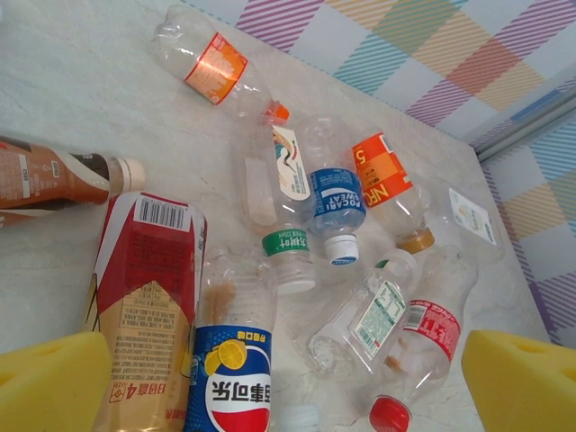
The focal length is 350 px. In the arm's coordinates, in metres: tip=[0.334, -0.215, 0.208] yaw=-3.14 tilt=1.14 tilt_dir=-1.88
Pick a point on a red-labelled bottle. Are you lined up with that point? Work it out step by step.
Red-labelled bottle: pixel (148, 297)
Spot straight below the gripper: (149, 398)
Offset right in the picture ≈ -0.011 m
Offset up in the picture ≈ 0.050 m
Picture right, in the arm's axes = (cos(yaw), sin(yaw)) = (cos(-3.14), sin(-3.14)) = (-1.000, -0.002)
Picture up, in the arm's axes = (-sin(yaw), cos(yaw)) = (0.002, -1.000)
Move = offset right × picture right + offset up × picture up = -0.011 × (-1.000, -0.002) + 0.050 × (0.002, -1.000) = (0.011, -0.050) m
Goal = tip + move = (0.334, -0.215) + (0.011, -0.050) = (0.345, -0.265) m
Length of the move = √(0.011² + (-0.050)²) = 0.051 m
Lined up (within 0.02 m)? 0.051 ≥ 0.02, so no
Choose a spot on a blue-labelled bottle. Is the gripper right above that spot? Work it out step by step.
Blue-labelled bottle: pixel (239, 379)
Spot straight below the gripper: (149, 398)
Offset right in the picture ≈ 0.052 m
Offset up in the picture ≈ 0.014 m
Picture right, in the arm's axes = (cos(yaw), sin(yaw)) = (cos(-3.14), sin(-3.14)) = (-1.000, -0.002)
Picture up, in the arm's axes = (-sin(yaw), cos(yaw)) = (0.002, -1.000)
Move = offset right × picture right + offset up × picture up = 0.052 × (-1.000, -0.002) + 0.014 × (0.002, -1.000) = (-0.052, -0.014) m
Goal = tip + move = (0.334, -0.215) + (-0.052, -0.014) = (0.282, -0.229) m
Length of the move = √((-0.052)² + (-0.014)²) = 0.054 m
Lined up (within 0.02 m)? 0.054 ≥ 0.02, so no
